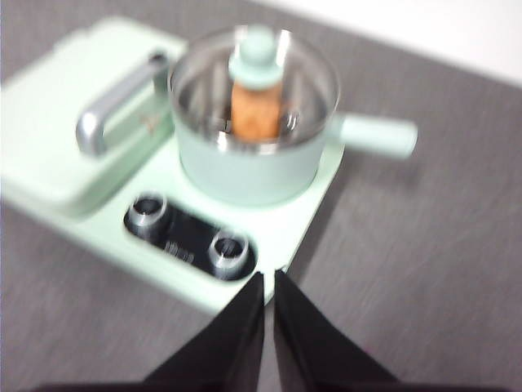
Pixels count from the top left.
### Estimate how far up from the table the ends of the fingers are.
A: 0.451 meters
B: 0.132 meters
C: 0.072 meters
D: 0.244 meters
D: 0.244 meters

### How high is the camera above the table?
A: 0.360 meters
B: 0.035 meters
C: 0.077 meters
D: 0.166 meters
A: 0.360 meters

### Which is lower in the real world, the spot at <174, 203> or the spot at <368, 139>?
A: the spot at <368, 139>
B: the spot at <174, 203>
B: the spot at <174, 203>

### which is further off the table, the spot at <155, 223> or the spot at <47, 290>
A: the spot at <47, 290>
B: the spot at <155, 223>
B: the spot at <155, 223>

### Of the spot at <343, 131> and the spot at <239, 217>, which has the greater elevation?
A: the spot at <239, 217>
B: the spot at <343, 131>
B: the spot at <343, 131>

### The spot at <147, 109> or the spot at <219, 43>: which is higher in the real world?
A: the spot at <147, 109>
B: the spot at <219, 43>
B: the spot at <219, 43>

